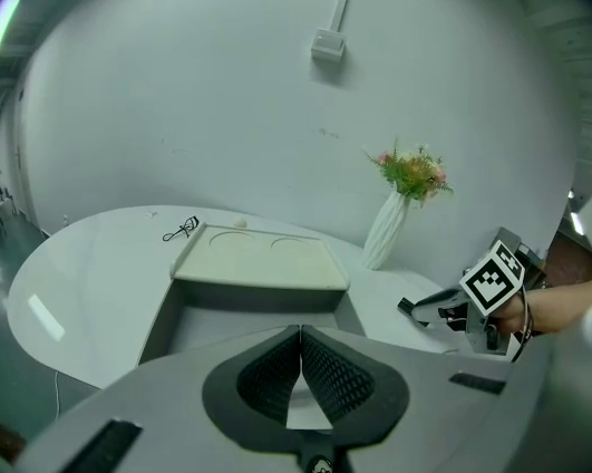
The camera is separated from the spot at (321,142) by 46.5 centimetres.
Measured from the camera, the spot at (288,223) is 57.4 centimetres away.
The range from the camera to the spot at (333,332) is 9.3 centimetres.
